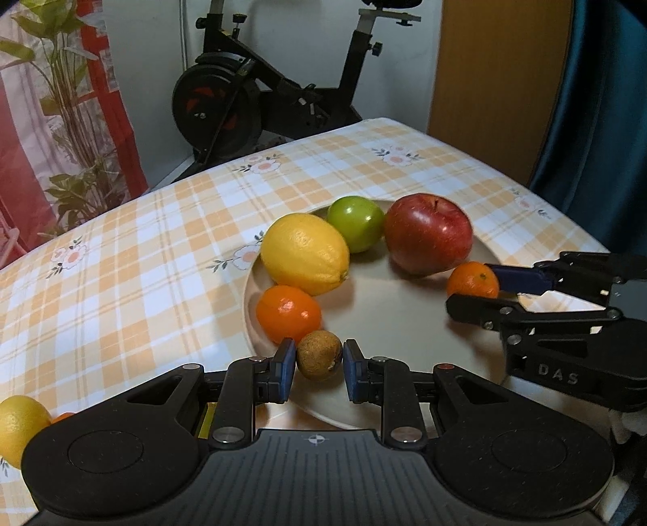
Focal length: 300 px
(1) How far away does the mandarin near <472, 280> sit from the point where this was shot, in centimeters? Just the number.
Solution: 17.9
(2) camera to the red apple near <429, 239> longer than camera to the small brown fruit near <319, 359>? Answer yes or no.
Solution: yes
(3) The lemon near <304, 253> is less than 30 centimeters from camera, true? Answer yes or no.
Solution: yes
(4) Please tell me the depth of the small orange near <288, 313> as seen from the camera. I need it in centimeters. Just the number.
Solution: 18.0
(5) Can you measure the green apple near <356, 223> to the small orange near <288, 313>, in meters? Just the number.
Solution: 0.087
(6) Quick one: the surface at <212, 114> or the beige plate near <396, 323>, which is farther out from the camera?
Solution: surface at <212, 114>
